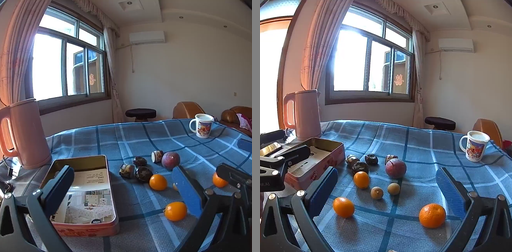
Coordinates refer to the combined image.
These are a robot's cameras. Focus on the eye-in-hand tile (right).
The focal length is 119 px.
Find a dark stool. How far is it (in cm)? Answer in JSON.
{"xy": [440, 123], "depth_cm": 191.8}
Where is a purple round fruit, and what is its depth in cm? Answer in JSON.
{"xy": [395, 167], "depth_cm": 26.4}
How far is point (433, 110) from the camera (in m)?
2.47
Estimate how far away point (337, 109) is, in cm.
127.7
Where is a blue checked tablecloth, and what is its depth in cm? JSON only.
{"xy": [423, 155], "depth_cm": 40.2}
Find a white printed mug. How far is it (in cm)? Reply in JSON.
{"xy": [475, 148], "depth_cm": 33.6}
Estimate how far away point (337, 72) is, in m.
1.21
